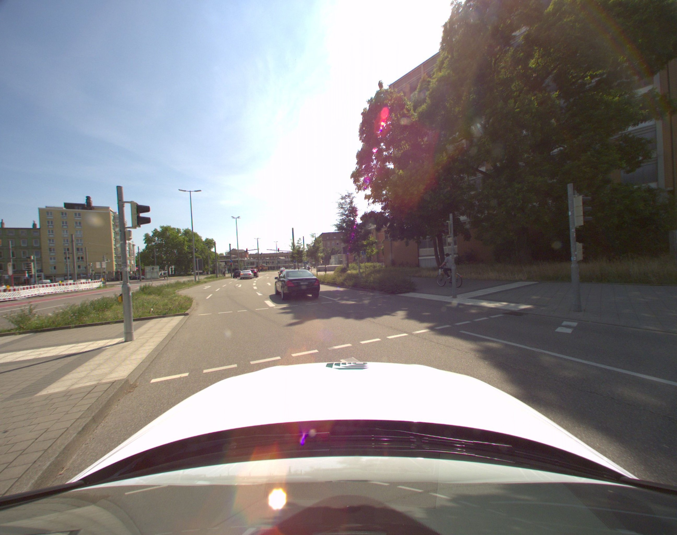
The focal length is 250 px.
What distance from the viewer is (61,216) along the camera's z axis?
7732cm

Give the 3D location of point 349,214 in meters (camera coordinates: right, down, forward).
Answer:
(0.42, -3.66, 18.39)

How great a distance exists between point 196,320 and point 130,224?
3.42m

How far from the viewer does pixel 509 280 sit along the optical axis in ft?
45.7

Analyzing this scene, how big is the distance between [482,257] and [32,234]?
382 feet

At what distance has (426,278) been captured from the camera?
764 inches

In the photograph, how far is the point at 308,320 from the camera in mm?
7479

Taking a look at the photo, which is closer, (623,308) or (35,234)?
(623,308)

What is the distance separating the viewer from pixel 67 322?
7.81 meters

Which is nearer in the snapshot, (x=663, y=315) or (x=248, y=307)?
(x=663, y=315)

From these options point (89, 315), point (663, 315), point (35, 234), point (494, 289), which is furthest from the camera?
point (35, 234)

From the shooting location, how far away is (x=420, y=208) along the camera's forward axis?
17204 millimetres

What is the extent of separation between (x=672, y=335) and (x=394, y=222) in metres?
21.9

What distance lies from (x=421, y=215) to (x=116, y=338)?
18.4 meters

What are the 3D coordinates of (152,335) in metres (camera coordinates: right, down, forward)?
(-4.66, 1.67, 6.19)

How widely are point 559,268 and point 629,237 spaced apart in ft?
25.1

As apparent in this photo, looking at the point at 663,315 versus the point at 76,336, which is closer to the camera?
the point at 663,315

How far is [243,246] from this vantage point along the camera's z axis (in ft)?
183

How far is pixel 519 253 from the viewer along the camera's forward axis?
19321mm

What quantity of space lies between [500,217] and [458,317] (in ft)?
35.5

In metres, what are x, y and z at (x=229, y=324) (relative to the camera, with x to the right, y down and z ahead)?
(-3.23, 1.64, 7.22)

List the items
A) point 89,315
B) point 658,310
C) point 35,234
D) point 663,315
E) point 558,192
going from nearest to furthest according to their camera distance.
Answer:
point 663,315 < point 658,310 < point 89,315 < point 558,192 < point 35,234

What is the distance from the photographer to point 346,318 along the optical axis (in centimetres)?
746
